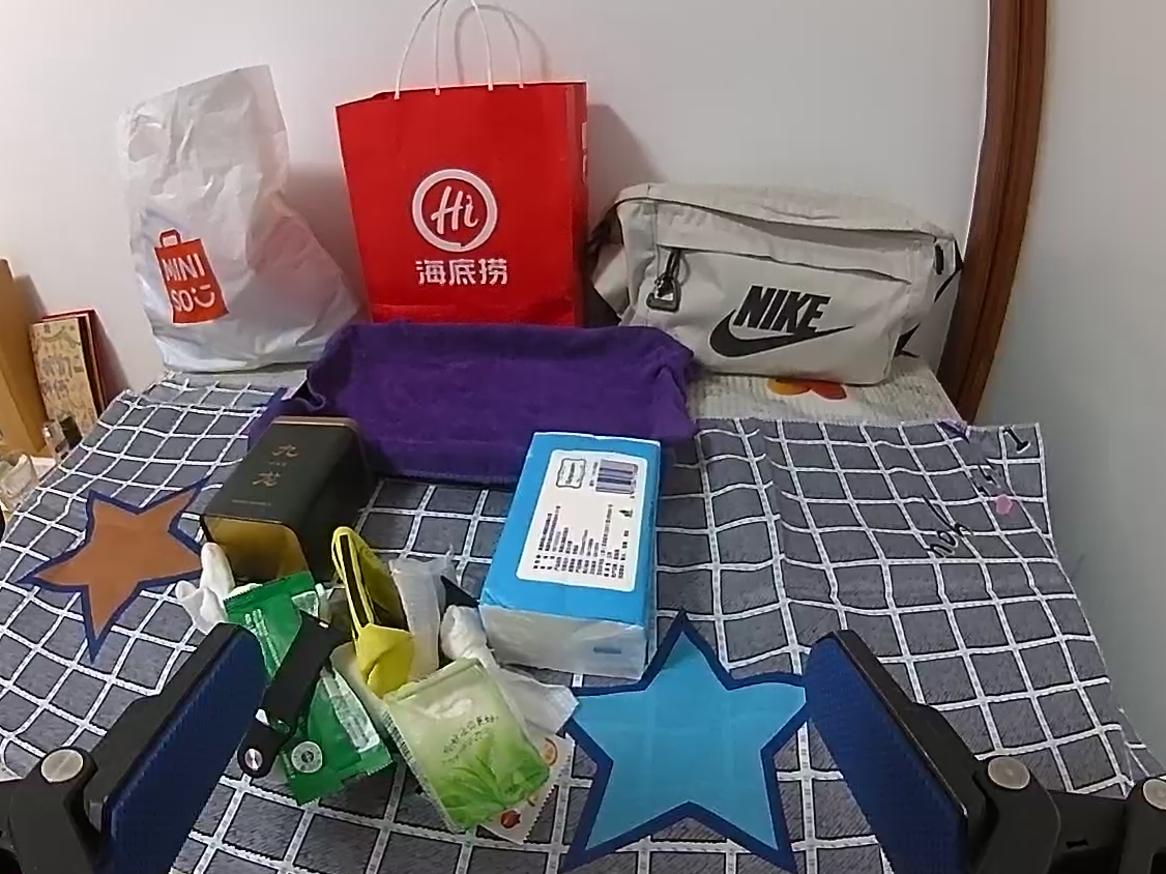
Question: width of the blue tissue pack @ (x=572, y=577) less than 180 millimeters?
Answer: yep

Question: To bring the light green tissue pack @ (x=462, y=740) over to the blue tissue pack @ (x=572, y=577), does the robot need to move it down or up in the image?
Answer: up

Question: In this image, would the yellow pouch be right or left of the blue star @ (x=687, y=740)?
Answer: left

Question: In the picture, is the blue star further left or further right than the light green tissue pack @ (x=462, y=740)?
Answer: right

